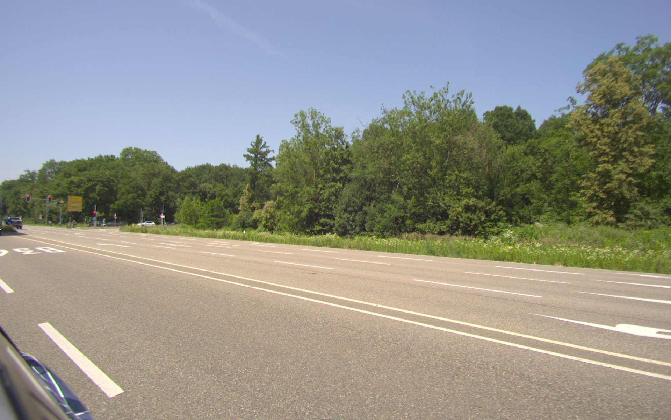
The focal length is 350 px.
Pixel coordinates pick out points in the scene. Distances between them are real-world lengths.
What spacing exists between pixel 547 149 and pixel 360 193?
61.0ft

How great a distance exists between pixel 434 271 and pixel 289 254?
8.85 meters

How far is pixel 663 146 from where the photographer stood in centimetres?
2663

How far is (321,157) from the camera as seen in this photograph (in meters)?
41.9

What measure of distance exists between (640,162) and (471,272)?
21418 mm

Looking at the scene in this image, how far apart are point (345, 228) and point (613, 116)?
24459 mm

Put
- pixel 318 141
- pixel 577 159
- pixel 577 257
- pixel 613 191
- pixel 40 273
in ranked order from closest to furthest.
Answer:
pixel 40 273 → pixel 577 257 → pixel 613 191 → pixel 577 159 → pixel 318 141

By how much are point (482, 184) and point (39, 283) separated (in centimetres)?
3335

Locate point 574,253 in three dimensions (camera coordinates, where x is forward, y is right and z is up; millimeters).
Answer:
(16400, 11481, -2033)

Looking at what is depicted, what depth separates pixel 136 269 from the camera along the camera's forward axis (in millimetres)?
10360

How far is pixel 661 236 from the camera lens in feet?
71.0

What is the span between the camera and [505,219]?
2896cm

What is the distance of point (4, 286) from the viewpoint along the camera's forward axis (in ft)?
25.3

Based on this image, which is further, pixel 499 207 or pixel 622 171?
pixel 499 207

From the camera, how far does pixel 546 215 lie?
32.0 metres

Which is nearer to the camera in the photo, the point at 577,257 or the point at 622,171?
the point at 577,257

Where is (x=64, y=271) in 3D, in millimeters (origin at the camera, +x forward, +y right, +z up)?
(9875, -7528, -1726)

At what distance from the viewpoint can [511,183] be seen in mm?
33237

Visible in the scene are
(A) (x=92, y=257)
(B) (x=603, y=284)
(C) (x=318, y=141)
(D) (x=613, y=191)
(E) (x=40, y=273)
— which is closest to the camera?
(E) (x=40, y=273)

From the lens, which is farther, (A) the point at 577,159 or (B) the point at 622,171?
(A) the point at 577,159

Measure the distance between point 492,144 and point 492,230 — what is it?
7185 mm

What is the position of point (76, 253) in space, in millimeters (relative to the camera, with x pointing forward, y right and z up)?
(15706, -11442, -1947)

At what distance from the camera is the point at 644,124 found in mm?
24913
